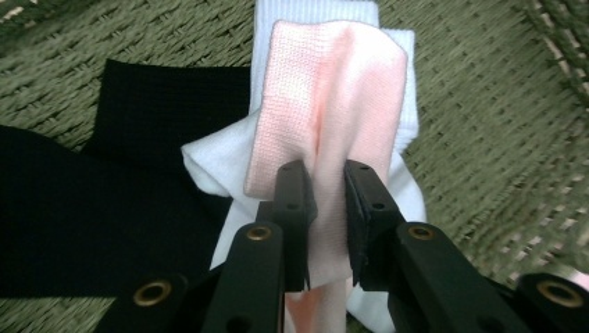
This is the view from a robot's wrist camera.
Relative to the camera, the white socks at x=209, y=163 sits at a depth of 0.14 meters.
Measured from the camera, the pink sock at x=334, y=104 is 0.10 meters away.
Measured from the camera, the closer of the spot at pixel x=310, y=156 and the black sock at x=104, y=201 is the spot at pixel x=310, y=156.
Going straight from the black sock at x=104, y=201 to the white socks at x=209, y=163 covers 0.05 meters.
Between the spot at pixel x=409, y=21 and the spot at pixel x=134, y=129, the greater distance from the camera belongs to the spot at pixel x=409, y=21.
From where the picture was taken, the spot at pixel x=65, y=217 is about 0.14 meters away.
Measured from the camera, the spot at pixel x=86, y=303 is 0.15 meters away.
